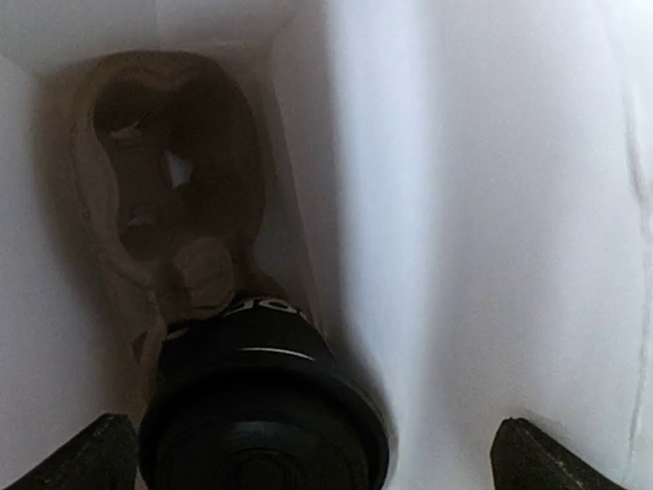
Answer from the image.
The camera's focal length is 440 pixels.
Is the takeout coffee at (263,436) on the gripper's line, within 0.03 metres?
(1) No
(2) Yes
2
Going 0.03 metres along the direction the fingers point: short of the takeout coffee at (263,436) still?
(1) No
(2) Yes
1
